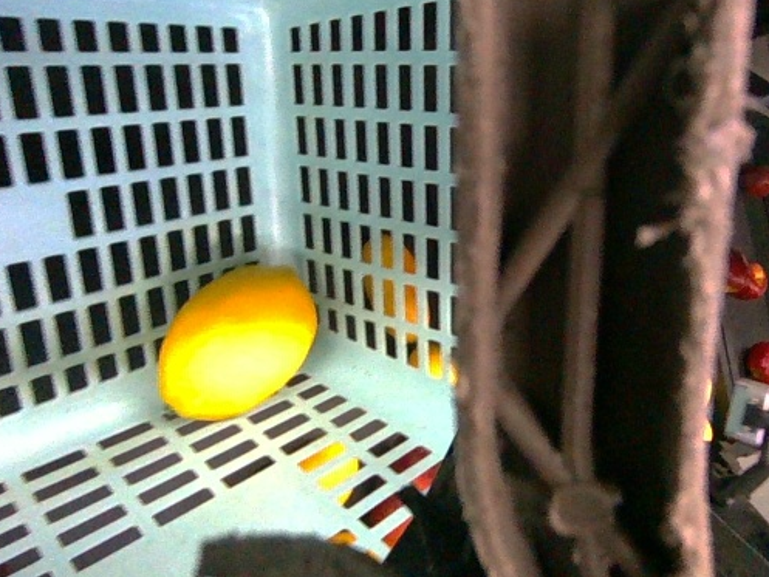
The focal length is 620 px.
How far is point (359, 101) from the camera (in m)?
0.324
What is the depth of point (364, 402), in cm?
31.9
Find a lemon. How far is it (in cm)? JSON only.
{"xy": [235, 341], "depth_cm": 29.0}
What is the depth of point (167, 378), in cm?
28.7
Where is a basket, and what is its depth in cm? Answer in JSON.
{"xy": [116, 478], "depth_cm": 26.8}
